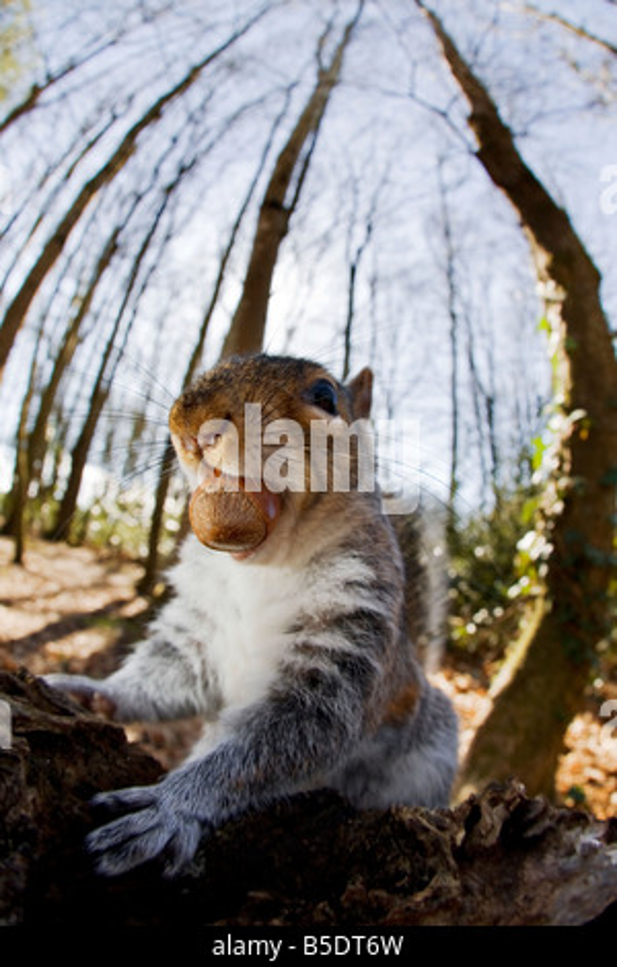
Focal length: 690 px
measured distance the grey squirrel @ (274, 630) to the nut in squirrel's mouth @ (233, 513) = 6.7 cm
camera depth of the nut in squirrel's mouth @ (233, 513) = 18.2 cm
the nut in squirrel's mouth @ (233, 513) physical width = 2.3 cm
